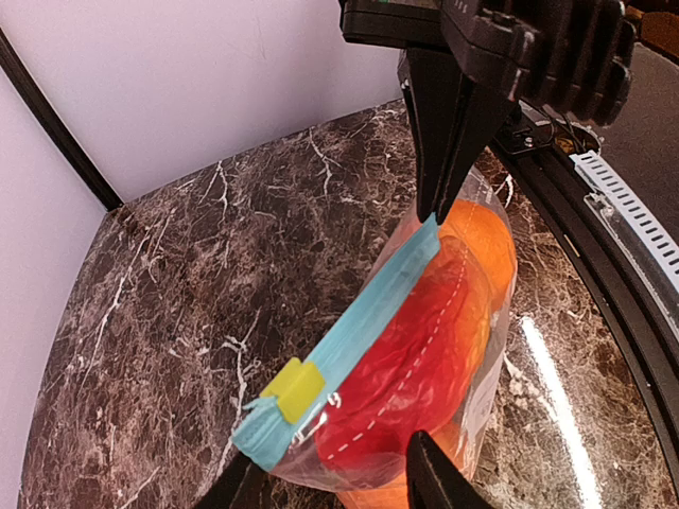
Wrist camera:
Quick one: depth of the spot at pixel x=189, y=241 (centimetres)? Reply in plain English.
Looks like 49.7 centimeters.
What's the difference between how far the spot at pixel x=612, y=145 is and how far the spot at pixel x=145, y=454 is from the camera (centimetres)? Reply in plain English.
That's about 6.2 centimeters.
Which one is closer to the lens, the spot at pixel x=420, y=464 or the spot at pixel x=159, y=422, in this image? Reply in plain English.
The spot at pixel x=420, y=464 is closest.
